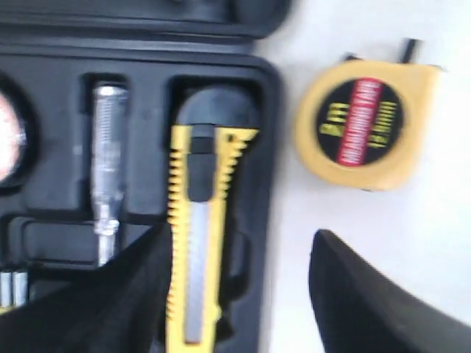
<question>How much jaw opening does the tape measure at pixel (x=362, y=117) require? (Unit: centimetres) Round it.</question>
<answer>5</answer>
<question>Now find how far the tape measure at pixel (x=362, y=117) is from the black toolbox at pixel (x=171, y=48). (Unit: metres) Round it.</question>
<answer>0.09</answer>
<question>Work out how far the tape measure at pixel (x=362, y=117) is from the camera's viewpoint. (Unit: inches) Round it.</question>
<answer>6</answer>
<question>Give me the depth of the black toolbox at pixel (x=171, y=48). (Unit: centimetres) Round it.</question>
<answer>16</answer>
